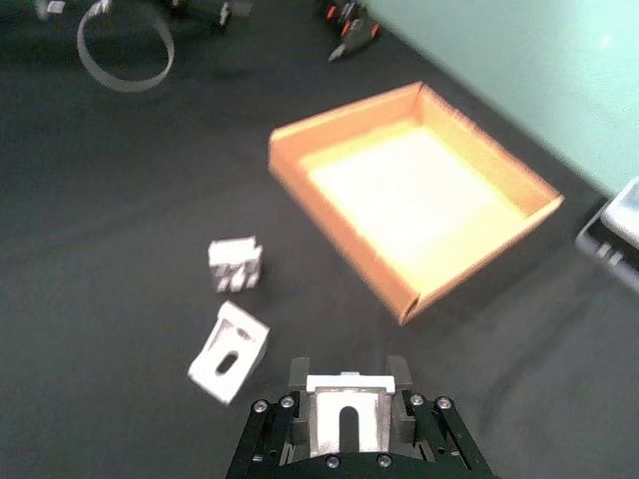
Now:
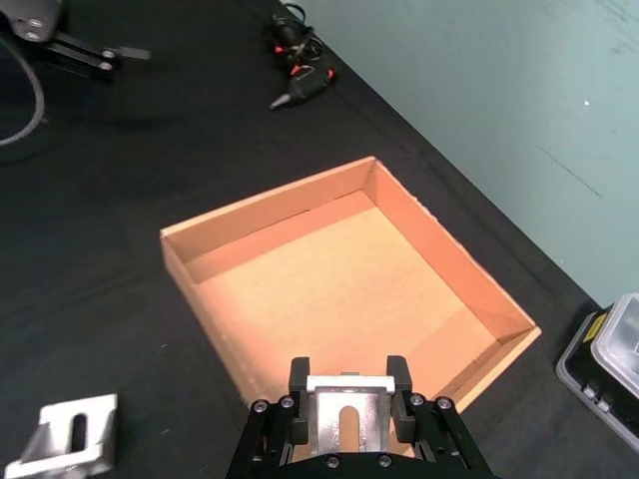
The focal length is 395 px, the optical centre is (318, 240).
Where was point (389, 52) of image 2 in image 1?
[418, 18]
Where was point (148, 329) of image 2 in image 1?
[268, 206]
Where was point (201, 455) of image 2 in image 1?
[318, 279]
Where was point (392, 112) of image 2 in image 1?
[429, 59]
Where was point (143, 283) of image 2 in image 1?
[258, 178]
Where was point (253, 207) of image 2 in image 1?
[333, 121]
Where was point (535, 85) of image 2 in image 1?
[556, 30]
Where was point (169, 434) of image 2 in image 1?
[294, 266]
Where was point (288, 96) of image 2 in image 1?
[343, 46]
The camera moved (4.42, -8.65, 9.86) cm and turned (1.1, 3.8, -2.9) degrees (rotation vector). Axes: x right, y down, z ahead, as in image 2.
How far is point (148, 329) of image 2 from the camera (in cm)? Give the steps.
Match in image 1: (268, 206)
Lens distortion: small
With the camera's turn undone = (268, 206) rotated by (-1.1, -3.8, 2.9) degrees = (243, 210)
Disparity in y = 210 − 329 = -119 px
Pixels from centre = 210 − 240 = -30 px
Depth = (focal length × move down − pixels from centre × move ahead) / disparity = (395 × (-8.65) − (-30) × 9.86) / (-119) = (-3416.75 − (-295.8)) / (-119) = -3120.95 / (-119) = 26.2 cm
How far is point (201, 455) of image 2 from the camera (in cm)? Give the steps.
Match in image 1: (318, 279)
Lens distortion: small
With the camera's turn undone = (318, 279) rotated by (-1.1, -3.8, 2.9) degrees = (290, 286)
Disparity in y = 286 − 455 = -169 px
Pixels from centre = 286 − 240 = 46 px
Depth = (focal length × move down − pixels from centre × move ahead) / disparity = (395 × (-8.65) − 46 × 9.86) / (-169) = (-3416.75 − 453.56) / (-169) = -3870.31 / (-169) = 22.9 cm
